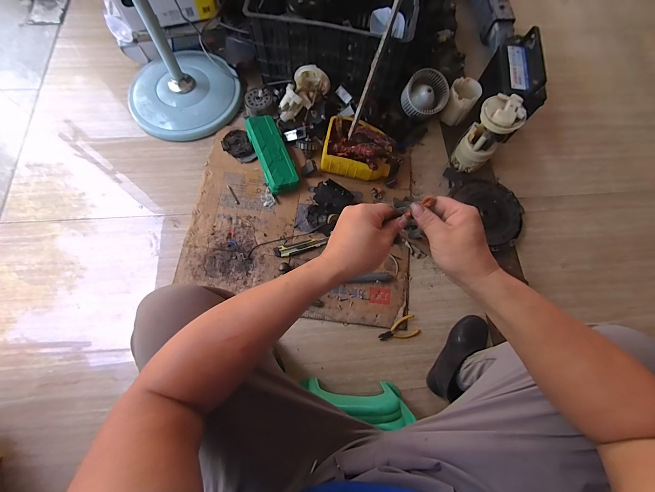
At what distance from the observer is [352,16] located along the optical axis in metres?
1.08

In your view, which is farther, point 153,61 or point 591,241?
point 153,61

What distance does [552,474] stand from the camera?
0.34 metres

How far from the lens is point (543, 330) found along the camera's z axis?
0.30m

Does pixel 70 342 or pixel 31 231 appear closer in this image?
pixel 70 342

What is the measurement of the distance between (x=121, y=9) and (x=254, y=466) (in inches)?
51.78

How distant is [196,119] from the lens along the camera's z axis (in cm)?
101.0

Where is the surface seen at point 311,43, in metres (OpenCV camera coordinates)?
(-0.051, -0.629, 0.882)

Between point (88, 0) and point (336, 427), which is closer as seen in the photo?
point (336, 427)

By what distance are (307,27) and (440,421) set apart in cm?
103.0

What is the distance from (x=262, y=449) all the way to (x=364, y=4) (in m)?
1.35

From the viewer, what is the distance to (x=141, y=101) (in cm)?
102.3

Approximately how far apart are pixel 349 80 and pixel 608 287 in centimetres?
106.2

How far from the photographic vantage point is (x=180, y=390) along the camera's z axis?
0.869 feet

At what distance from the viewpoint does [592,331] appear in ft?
1.01

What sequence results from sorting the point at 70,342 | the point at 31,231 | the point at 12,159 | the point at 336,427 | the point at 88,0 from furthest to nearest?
the point at 88,0
the point at 12,159
the point at 31,231
the point at 70,342
the point at 336,427

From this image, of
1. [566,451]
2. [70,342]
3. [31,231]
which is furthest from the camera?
[31,231]

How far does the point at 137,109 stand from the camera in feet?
3.33

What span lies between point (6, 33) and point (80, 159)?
756mm

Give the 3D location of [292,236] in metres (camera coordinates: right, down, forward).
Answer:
(-0.111, -0.029, 0.900)

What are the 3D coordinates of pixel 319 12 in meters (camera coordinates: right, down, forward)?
(-0.032, -0.885, 1.080)

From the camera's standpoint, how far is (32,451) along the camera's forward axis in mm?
735

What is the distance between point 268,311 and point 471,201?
84.8 centimetres
